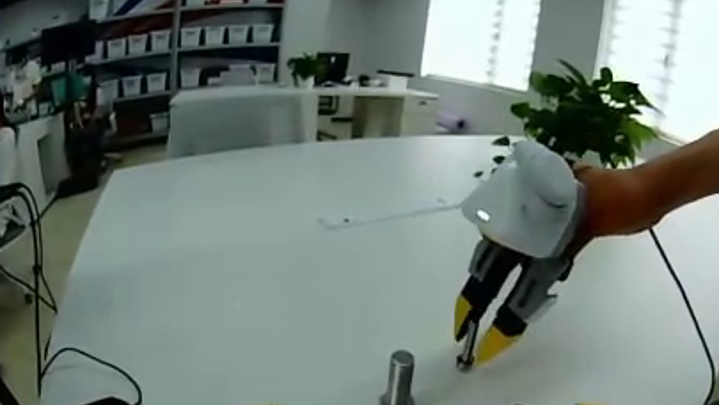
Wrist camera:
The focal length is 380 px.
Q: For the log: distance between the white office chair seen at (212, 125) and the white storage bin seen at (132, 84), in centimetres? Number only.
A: 398.8
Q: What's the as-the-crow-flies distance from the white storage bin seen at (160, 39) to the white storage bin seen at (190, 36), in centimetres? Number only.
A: 40.8
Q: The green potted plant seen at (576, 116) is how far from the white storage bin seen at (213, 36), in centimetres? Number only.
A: 473.3
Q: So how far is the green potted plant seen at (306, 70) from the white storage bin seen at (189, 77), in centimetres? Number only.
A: 204.3
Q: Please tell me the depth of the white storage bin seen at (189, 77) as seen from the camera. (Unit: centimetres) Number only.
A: 373.6
